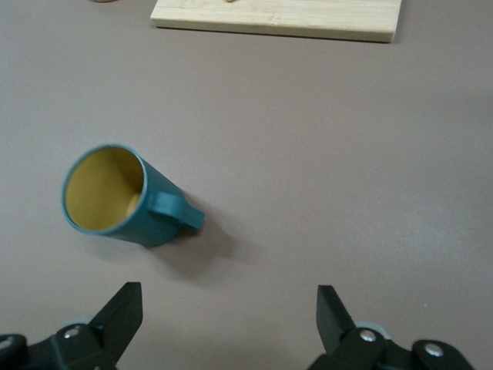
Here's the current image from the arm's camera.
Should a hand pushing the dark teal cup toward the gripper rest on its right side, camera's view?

no

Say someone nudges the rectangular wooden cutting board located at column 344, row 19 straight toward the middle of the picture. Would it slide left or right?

left

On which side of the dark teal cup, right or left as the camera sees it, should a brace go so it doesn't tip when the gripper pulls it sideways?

right

